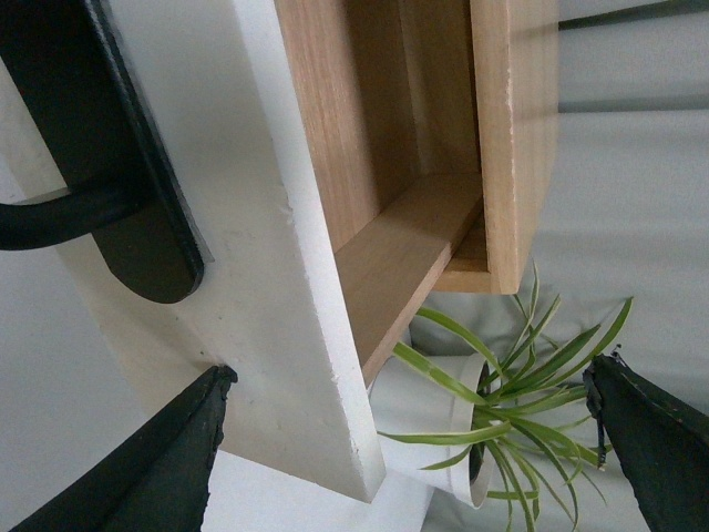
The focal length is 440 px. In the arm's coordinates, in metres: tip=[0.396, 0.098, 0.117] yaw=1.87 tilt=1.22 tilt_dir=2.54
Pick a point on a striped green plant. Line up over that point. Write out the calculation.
Striped green plant: pixel (500, 411)
Spot straight below the gripper: (178, 354)
Error right in the picture: about 0.412 m
Error up in the picture: about -0.090 m
Picture right, in the arm's axes = (cos(yaw), sin(yaw)) = (cos(1.87), sin(1.87)) = (-0.295, 0.956)
Picture up, in the arm's axes = (-sin(yaw), cos(yaw)) = (-0.956, -0.295)
Move = error right * picture right + error up * picture up = 0.412 * (-0.295, 0.956) + (-0.090) * (-0.956, -0.295) = (-0.035, 0.420) m
Goal = tip + move = (0.396, 0.098) + (-0.035, 0.420) = (0.361, 0.518) m
Distance to move = sqrt((-0.035)^2 + 0.420^2) = 0.421 m
Lined up before moving (within 0.02 m)? 0.421 >= 0.02, so no
